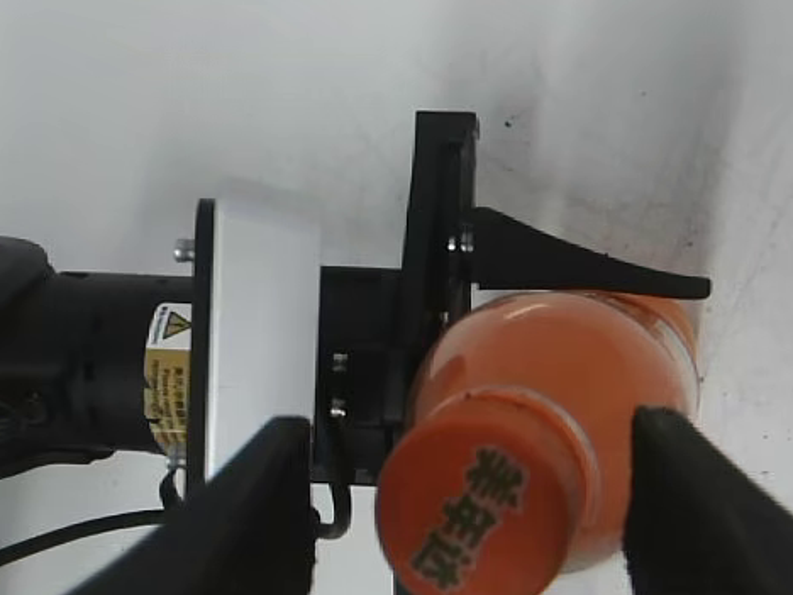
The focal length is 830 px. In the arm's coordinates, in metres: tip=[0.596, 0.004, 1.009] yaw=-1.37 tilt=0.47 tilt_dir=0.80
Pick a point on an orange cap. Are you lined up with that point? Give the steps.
Orange cap: at (478, 504)
Where the gripper would land: (472, 477)
Error right in the image ≈ 0.003 m
Error up in the image ≈ -0.002 m
Image right, in the arm's axes = (cos(yaw), sin(yaw)) = (cos(-1.37), sin(-1.37)) = (0.199, -0.980)
Image up, in the arm's axes = (-sin(yaw), cos(yaw)) = (0.980, 0.199)
Move = error right × image right + error up × image up = 0.003 × (0.199, -0.980) + (-0.002) × (0.980, 0.199) = (-0.001, -0.003) m
Goal = tip + move = (0.596, 0.004) + (-0.001, -0.003) = (0.595, 0.001) m
Length of the move = √((-0.001)² + (-0.003)²) = 0.003 m
Lined up (within 0.02 m)? 0.003 < 0.02, so yes
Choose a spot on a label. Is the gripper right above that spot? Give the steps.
Label: at (168, 333)
Where the gripper would land: (472, 477)
Error right in the image ≈ -0.113 m
Error up in the image ≈ 0.012 m
Image right, in the arm's axes = (cos(yaw), sin(yaw)) = (cos(-1.37), sin(-1.37)) = (0.199, -0.980)
Image up, in the arm's axes = (-sin(yaw), cos(yaw)) = (0.980, 0.199)
Move = error right × image right + error up × image up = -0.113 × (0.199, -0.980) + 0.012 × (0.980, 0.199) = (-0.011, 0.113) m
Goal = tip + move = (0.596, 0.004) + (-0.011, 0.113) = (0.585, 0.117) m
Length of the move = √((-0.011)² + 0.113²) = 0.114 m
Lined up (within 0.02 m)? 0.114 ≥ 0.02, so no
